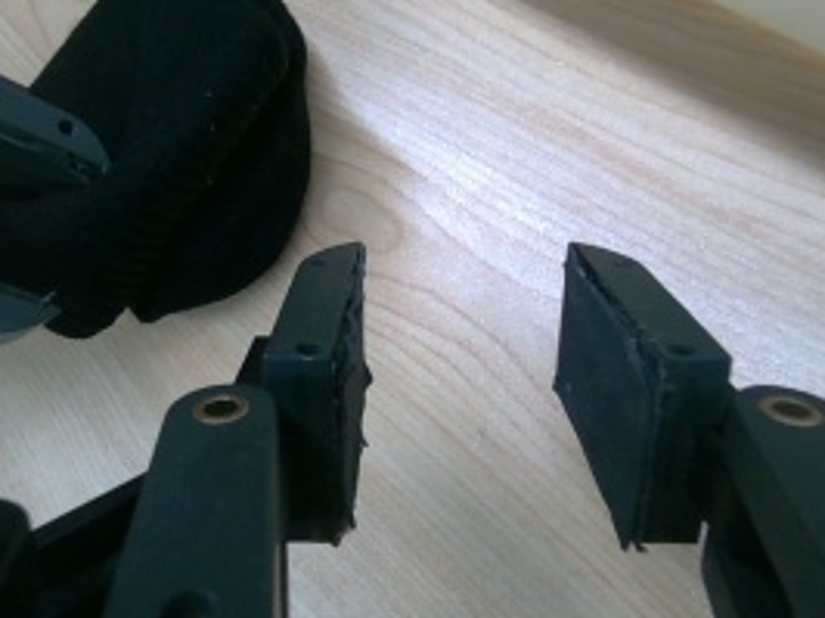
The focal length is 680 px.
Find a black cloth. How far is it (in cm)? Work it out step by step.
Position in the image: (175, 69)
Opposite edges: (43, 69), (267, 266)
Size in pixels = sqrt((267 - 43)^2 + (266 - 69)^2) = 298 px
Actual size ≈ 7.5 cm
Distance = focal length * actual size / size in pixels = 680 * 7.5 / 298 = 17.1 cm
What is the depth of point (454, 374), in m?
0.148
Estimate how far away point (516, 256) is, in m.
0.152
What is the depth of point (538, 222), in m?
0.153
